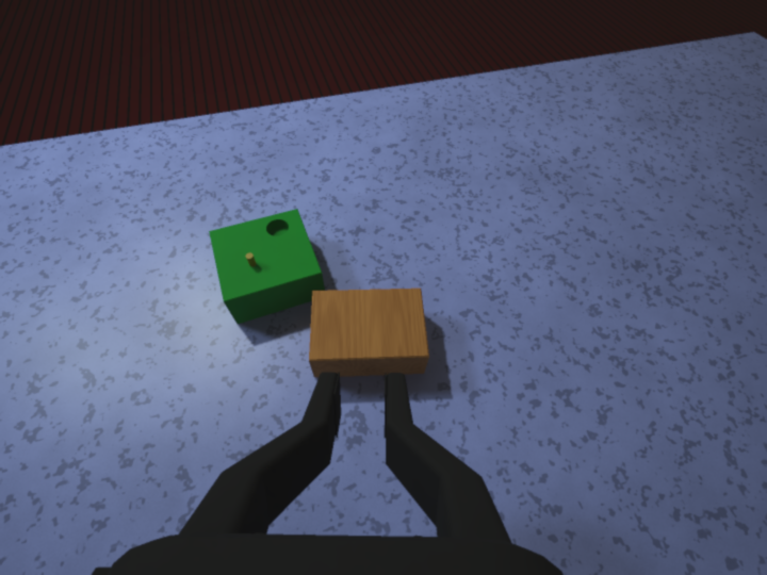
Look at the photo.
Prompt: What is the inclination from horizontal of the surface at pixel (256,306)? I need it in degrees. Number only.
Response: 90

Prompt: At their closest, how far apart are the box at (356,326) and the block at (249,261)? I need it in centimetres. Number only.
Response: 1.0

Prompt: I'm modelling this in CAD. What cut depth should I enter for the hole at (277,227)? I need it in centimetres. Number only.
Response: 0.7

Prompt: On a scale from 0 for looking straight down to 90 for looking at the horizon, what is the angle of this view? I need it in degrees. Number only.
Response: 33

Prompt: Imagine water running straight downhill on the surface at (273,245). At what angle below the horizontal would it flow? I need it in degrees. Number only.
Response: 0

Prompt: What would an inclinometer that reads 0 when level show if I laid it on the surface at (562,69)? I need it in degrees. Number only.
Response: 0

